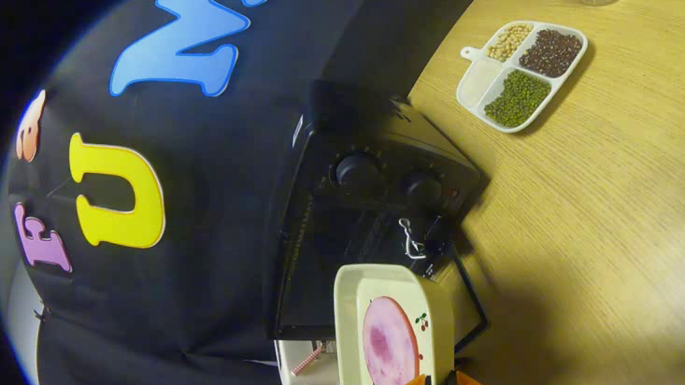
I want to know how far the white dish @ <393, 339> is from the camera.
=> That's 16.4 centimetres.
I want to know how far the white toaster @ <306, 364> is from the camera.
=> That's 44.8 centimetres.
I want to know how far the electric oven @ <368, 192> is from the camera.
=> That's 25.7 centimetres.
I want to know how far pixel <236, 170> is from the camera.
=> That's 55.3 centimetres.
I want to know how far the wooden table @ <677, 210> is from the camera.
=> That's 9.6 centimetres.
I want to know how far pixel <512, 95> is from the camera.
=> That's 25.8 centimetres.
